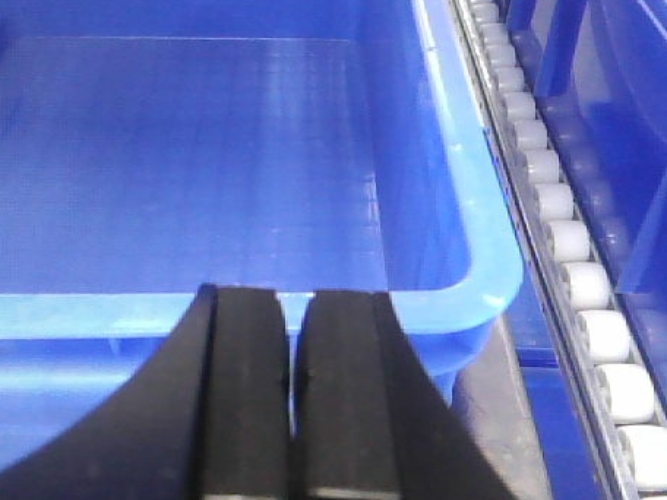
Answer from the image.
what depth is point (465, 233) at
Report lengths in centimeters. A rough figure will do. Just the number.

23

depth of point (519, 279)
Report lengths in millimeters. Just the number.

219

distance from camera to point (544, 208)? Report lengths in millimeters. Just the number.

493

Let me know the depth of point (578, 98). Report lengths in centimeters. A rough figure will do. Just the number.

48

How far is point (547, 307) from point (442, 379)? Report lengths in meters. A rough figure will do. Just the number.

0.23

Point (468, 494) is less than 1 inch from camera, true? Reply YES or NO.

NO

